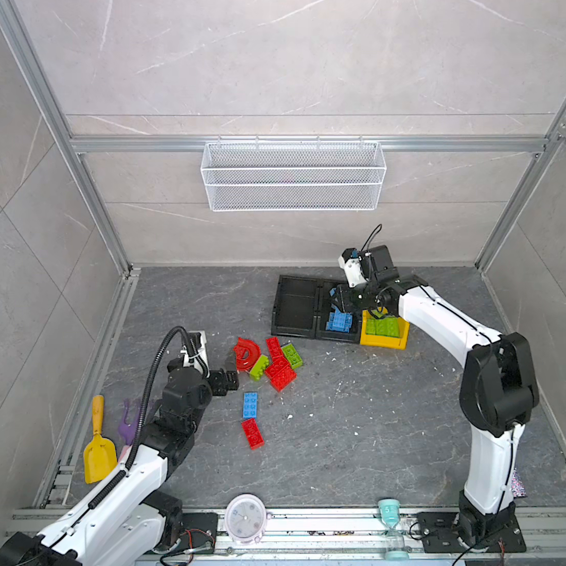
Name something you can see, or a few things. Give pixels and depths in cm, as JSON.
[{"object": "green lego", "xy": [295, 360], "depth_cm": 99.0}, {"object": "green lego beside arch", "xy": [261, 364], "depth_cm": 97.0}, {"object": "yellow toy shovel", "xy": [101, 450], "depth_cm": 83.6}, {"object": "red lego brick", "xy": [253, 434], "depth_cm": 86.8}, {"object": "blue lego", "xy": [251, 400], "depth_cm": 91.6}]
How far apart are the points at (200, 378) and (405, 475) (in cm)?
51.8
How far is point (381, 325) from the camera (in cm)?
105.2
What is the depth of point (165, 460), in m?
0.578
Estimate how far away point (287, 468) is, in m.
0.835
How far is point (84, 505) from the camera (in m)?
0.479
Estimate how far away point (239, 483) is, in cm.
81.6
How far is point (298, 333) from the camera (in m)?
1.014
